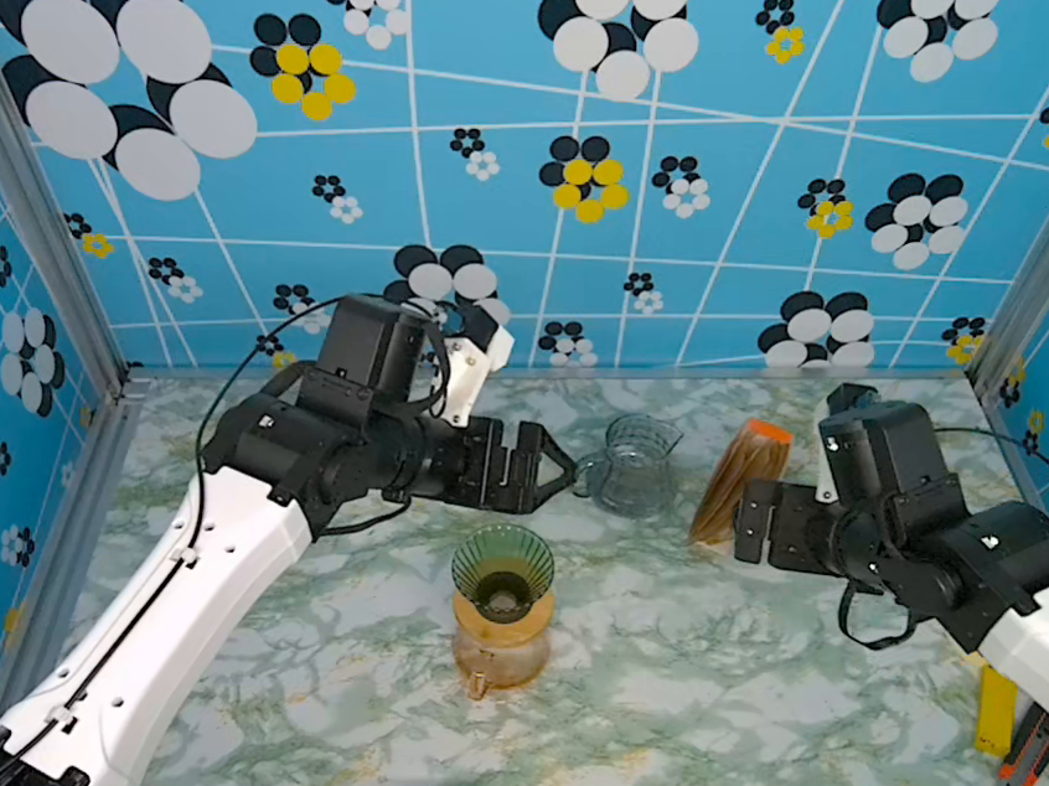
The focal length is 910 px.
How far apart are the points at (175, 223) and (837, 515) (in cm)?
82.7
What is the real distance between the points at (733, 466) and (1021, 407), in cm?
46.5
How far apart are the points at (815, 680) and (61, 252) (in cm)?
98.4
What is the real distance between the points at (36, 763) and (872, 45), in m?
0.962
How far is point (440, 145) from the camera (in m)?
1.019
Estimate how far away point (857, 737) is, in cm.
90.9
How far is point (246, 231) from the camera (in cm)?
110.3
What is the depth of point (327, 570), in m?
1.039
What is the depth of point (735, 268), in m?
1.140
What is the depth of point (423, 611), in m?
1.016
